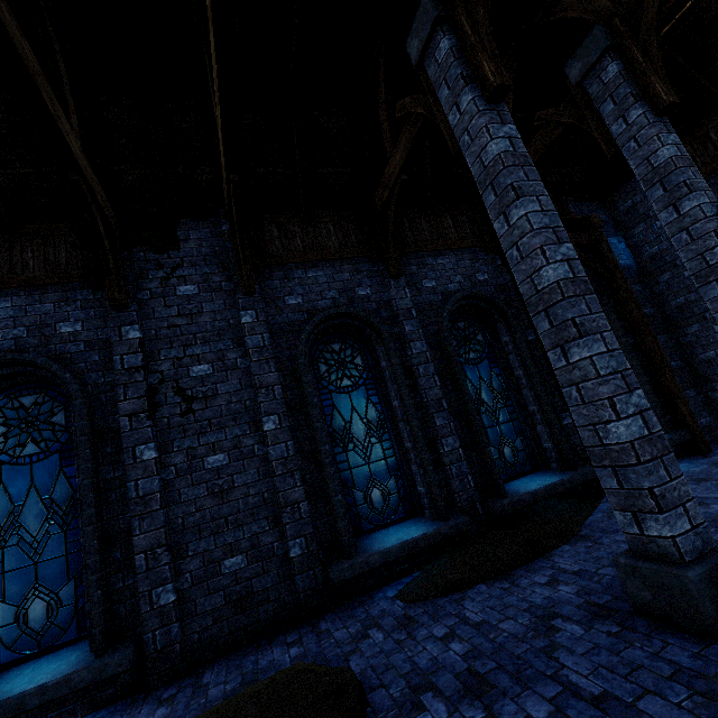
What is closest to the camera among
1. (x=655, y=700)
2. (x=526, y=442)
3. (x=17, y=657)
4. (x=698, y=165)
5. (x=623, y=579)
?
(x=655, y=700)

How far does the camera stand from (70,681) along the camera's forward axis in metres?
4.12

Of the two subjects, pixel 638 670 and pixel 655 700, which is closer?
pixel 655 700

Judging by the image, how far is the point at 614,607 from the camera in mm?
3533

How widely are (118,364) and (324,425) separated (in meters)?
3.39

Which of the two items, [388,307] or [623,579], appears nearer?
[623,579]

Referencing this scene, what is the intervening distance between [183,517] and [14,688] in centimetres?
231

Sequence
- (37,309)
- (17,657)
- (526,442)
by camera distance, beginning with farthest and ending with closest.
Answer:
1. (526,442)
2. (37,309)
3. (17,657)

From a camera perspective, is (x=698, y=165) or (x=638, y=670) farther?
(x=698, y=165)

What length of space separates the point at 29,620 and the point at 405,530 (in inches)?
211

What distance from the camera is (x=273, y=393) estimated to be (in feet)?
20.0

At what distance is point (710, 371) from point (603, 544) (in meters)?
7.06

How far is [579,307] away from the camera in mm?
3553

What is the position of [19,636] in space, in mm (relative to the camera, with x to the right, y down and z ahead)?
(-4427, 3622, 4684)

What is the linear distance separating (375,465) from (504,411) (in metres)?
3.19

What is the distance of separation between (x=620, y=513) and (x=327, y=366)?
16.2 feet

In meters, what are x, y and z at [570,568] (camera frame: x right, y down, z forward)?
(2.69, 2.66, 4.57)

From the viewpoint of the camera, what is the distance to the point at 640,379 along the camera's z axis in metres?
8.43

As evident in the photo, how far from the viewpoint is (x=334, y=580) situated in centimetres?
519

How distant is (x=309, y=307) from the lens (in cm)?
687

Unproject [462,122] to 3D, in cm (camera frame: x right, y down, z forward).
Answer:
(127, -290, 441)

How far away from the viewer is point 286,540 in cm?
549

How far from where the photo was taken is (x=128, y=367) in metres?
5.62
